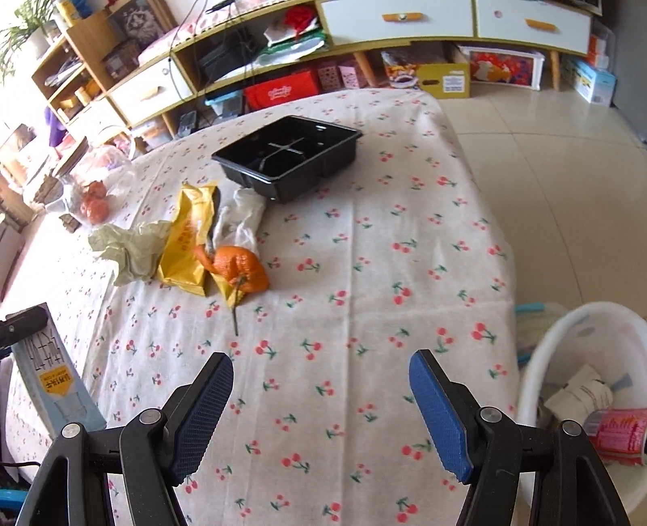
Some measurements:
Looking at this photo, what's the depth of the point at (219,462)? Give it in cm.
Approximately 16.9 centimeters.

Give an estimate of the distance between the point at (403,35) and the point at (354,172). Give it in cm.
They're about 78.5 centimeters apart.

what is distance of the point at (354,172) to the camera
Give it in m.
It's about 0.252 meters away.

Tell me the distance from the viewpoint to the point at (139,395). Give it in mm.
Roughly 216 millimeters.

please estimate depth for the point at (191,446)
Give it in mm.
Somewhere near 66 millimeters.

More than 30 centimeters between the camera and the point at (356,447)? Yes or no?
no

